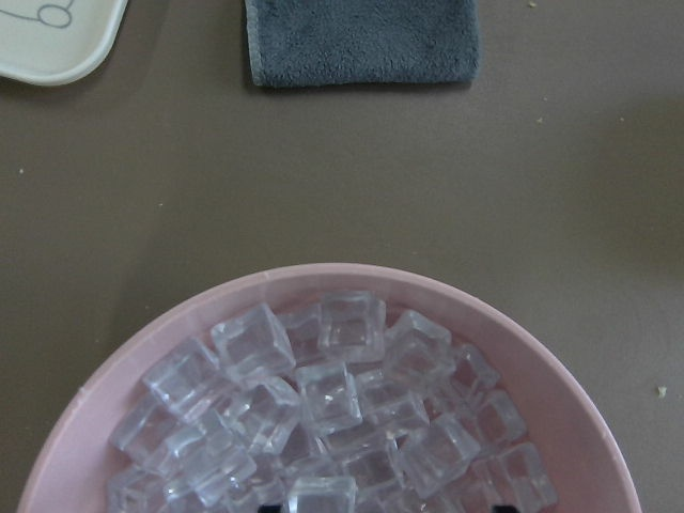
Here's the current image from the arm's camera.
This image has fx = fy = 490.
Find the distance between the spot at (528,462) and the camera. Roughly 7.8 inches from the viewpoint.
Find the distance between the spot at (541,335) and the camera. Roughly 10.3 inches from the viewpoint.
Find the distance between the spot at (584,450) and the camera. Roughly 6.7 inches from the viewpoint.
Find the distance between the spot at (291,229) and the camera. Roughly 10.3 inches from the viewpoint.
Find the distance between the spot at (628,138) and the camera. Roughly 10.8 inches from the viewpoint.
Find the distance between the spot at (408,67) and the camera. Roughly 10.3 inches from the viewpoint.
